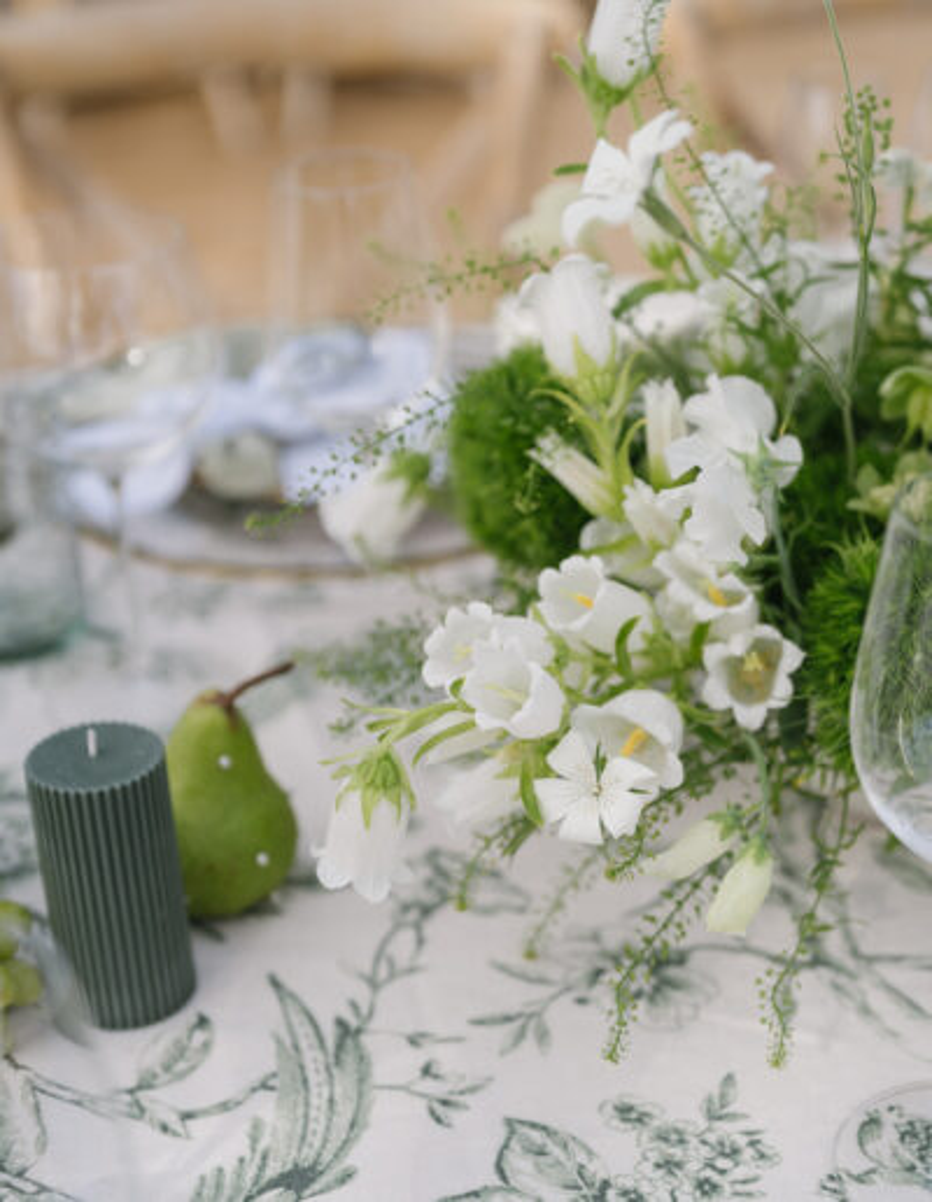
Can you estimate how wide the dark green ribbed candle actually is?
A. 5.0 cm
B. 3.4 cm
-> A.
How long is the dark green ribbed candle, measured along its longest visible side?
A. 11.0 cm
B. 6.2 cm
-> A.
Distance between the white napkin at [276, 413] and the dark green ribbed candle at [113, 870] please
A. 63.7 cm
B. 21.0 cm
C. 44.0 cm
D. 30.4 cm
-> C.
